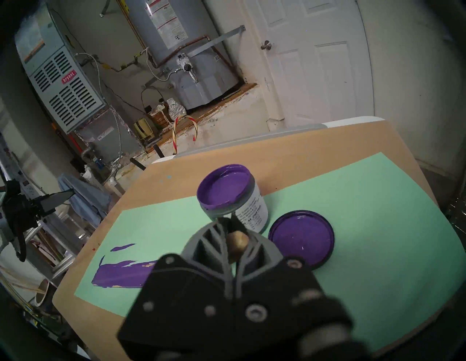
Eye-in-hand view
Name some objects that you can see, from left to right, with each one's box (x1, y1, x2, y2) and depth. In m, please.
blue cloth: [57, 173, 111, 227]; 1.009 m
gray water heater: [126, 0, 239, 109]; 1.190 m
purple paint jar: [197, 164, 268, 233]; 0.213 m
purple jar lid: [197, 164, 251, 210]; 0.222 m
white door: [244, 0, 374, 126]; 0.952 m
purple jar lid: [268, 210, 334, 269]; 0.192 m

